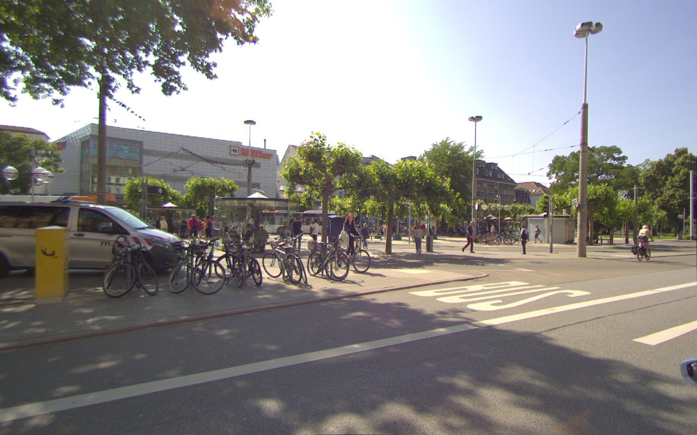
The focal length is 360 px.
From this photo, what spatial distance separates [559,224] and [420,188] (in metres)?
24.6

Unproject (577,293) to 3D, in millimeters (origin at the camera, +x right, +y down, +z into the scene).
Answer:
(5146, 1603, 8144)

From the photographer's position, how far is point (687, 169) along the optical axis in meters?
54.5

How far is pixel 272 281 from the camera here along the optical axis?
877 cm

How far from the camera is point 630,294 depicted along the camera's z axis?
316 inches

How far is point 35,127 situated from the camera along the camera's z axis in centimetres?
7398

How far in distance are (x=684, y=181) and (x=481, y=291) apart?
75901 millimetres

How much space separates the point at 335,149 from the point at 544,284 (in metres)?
11.0

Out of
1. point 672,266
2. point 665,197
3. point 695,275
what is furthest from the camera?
point 665,197

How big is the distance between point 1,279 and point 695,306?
14.6 meters

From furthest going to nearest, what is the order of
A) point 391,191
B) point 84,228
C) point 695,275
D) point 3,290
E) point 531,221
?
point 531,221 → point 391,191 → point 695,275 → point 84,228 → point 3,290

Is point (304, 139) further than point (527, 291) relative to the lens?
Yes

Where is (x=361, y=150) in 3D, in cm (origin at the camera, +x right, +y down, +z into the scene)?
(50, -348, 1844)

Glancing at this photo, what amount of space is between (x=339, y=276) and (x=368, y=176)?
8.53 m

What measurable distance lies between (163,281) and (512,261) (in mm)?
13361

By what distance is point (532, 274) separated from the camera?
36.9ft

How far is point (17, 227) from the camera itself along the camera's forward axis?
8.68 m

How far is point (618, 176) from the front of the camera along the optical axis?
77.0 meters

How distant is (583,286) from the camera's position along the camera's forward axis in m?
8.98

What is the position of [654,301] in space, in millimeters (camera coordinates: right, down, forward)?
(6231, 1612, 7347)

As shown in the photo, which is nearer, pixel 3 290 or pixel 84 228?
pixel 3 290

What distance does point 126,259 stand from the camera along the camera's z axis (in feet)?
23.5

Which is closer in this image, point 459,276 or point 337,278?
point 337,278
